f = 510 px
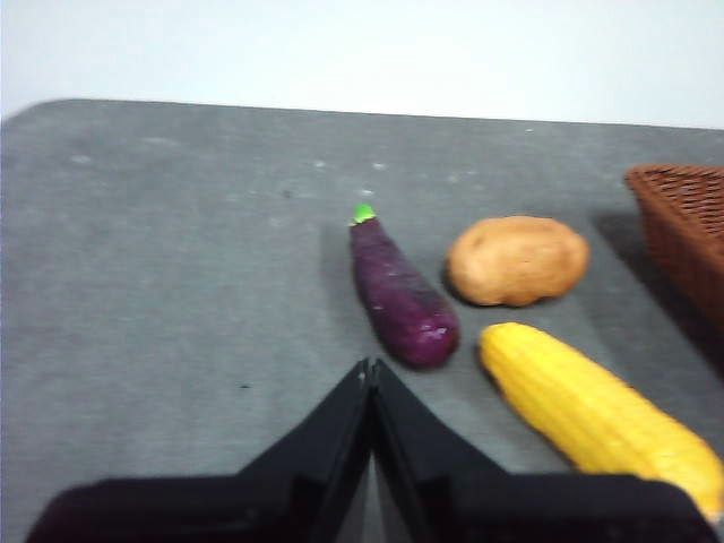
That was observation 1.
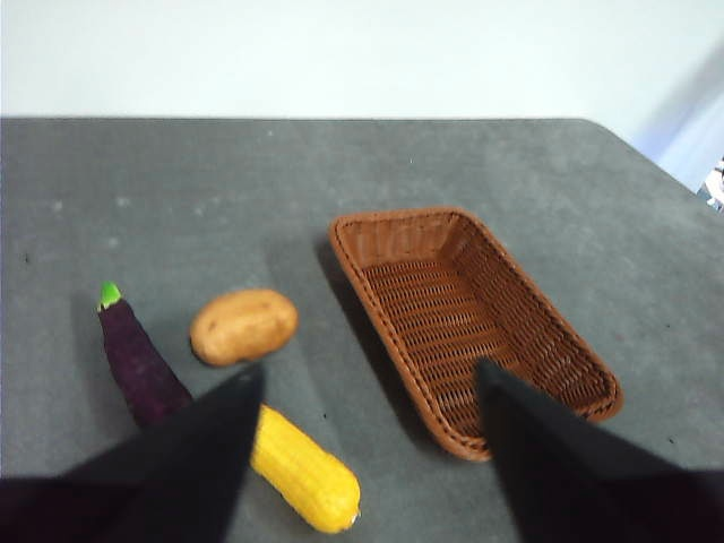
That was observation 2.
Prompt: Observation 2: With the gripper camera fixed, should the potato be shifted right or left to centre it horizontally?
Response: right

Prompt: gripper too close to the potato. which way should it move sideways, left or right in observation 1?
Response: left

